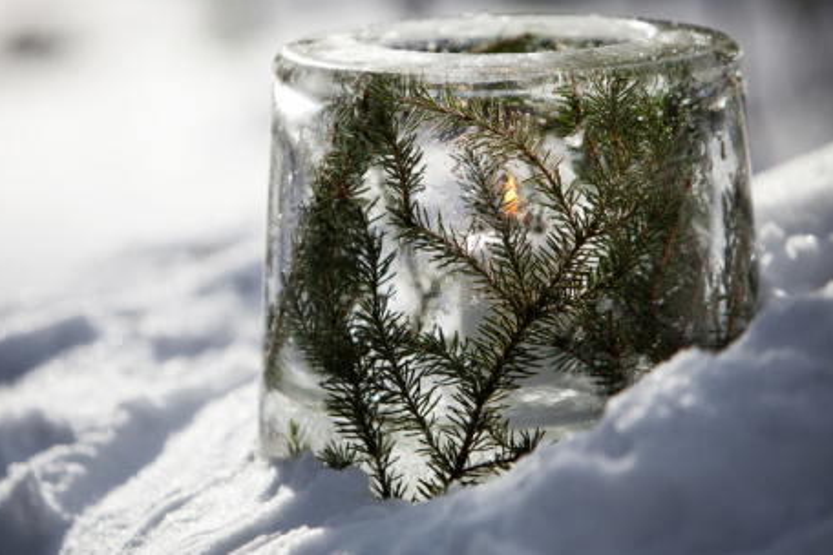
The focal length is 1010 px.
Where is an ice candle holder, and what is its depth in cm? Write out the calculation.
Position in the image: (492, 234)
Opposite edges: (262, 395), (740, 59)
Size in pixels = √((740 - 262)² + (395 - 59)²) = 584 px
True size ≈ 25.2 cm
Distance from the camera = focal length × true size / size in pixels = 1010 × 25.2 / 584 = 43.6 cm
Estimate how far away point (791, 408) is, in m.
0.354
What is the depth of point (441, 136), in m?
0.425
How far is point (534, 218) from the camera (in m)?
0.425
